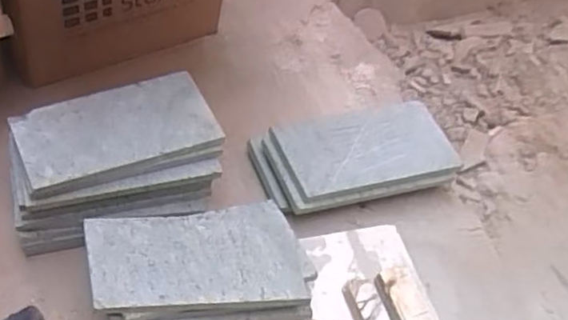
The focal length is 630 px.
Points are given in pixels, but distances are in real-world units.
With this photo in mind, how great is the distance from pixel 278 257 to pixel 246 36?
0.39 m

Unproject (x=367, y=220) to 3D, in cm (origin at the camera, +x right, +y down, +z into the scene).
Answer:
(8.8, 7.0, 74.1)

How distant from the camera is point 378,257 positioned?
2.283 ft

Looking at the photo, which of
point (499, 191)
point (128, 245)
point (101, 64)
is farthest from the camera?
point (499, 191)

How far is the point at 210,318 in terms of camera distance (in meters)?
0.57

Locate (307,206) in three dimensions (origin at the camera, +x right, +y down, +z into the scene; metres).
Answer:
(0.022, 0.051, 0.696)

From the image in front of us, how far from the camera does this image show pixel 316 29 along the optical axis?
0.93m

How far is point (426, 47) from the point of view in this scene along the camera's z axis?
106.5 cm

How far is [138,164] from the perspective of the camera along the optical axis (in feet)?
1.98

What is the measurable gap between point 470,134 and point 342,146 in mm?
288

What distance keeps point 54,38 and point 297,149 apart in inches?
12.28

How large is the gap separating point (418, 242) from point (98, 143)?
375 mm

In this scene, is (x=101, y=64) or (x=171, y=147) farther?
(x=101, y=64)

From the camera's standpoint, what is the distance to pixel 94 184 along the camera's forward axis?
0.59m

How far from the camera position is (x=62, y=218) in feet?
1.99

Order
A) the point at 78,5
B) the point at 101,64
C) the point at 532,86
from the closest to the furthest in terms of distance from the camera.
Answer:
the point at 78,5
the point at 101,64
the point at 532,86

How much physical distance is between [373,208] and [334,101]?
0.16 meters

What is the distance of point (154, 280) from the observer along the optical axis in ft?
1.79

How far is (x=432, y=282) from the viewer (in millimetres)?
725

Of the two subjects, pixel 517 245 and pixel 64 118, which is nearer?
pixel 64 118

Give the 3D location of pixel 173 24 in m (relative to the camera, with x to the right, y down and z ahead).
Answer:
(-0.146, -0.174, 0.828)

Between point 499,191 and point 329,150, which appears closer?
point 329,150

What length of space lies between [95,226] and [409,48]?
25.06 inches
